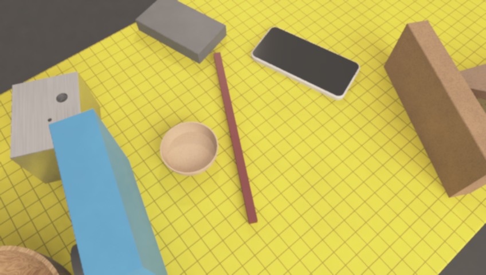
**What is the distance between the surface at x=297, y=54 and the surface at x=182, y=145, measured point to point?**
210 millimeters.

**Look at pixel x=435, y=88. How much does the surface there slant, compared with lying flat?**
90°.

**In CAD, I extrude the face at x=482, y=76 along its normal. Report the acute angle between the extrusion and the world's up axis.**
43°.

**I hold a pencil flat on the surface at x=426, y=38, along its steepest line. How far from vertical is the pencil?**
90°.

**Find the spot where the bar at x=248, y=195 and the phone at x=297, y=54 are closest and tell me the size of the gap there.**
43 millimeters.

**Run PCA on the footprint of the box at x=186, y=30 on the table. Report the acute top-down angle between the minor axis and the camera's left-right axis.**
55°.

